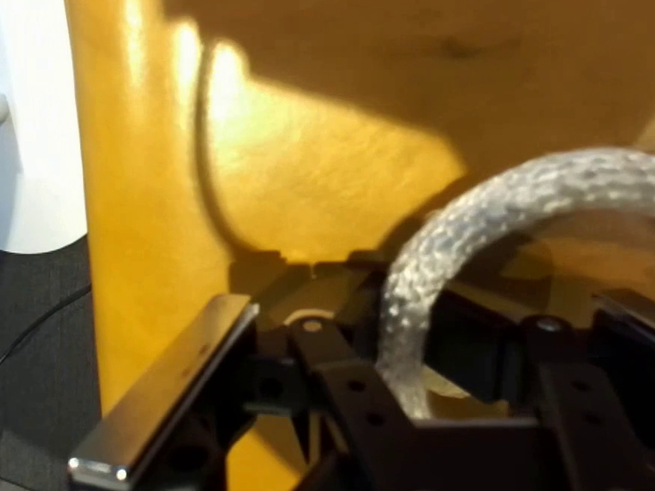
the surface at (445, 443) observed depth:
8.8 centimeters
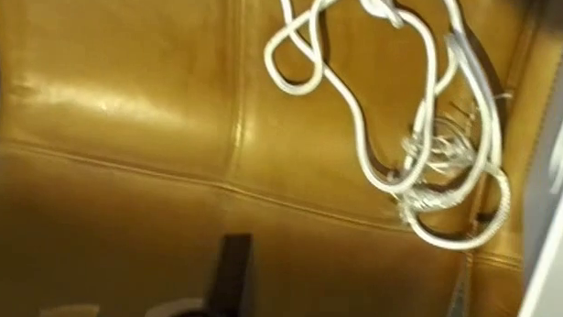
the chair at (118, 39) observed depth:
56.2 centimeters
